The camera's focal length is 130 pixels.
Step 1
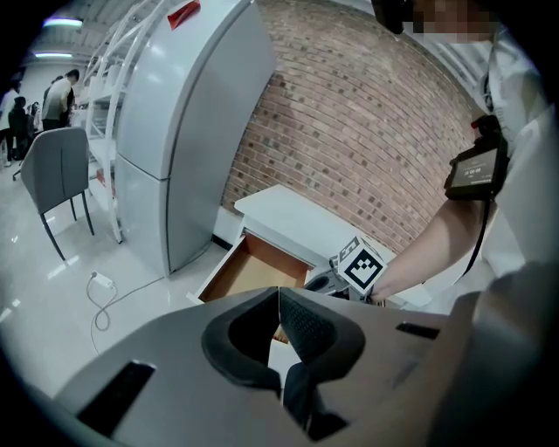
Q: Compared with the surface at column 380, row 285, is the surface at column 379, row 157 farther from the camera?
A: yep
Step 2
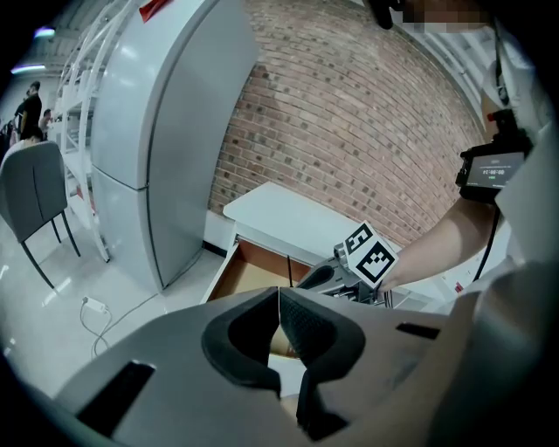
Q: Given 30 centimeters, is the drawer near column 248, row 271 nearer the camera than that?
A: nope
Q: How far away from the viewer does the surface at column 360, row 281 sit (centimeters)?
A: about 18.0 centimeters
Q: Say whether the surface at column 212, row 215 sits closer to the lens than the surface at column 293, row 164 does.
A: nope
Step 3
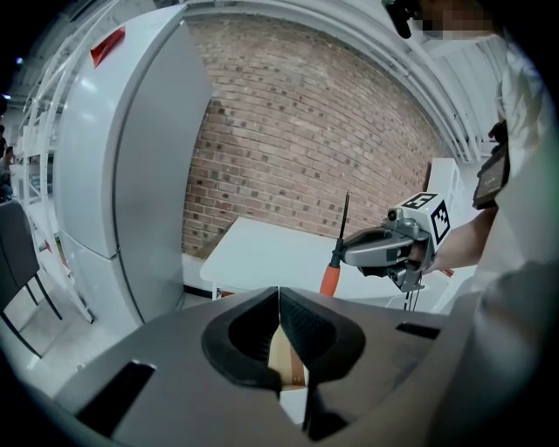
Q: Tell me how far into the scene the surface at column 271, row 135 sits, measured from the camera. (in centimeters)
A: about 73.9 centimeters
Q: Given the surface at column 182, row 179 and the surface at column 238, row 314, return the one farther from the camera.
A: the surface at column 182, row 179
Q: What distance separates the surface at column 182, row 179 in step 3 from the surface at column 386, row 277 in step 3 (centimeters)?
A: about 124.7 centimeters
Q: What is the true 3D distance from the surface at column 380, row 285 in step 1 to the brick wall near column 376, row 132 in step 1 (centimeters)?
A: about 95.2 centimeters
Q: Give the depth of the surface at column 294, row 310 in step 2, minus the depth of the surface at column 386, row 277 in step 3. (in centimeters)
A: -48.6 centimeters
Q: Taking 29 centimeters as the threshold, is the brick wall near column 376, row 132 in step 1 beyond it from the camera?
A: yep
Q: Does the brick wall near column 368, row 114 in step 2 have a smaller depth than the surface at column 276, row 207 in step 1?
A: nope
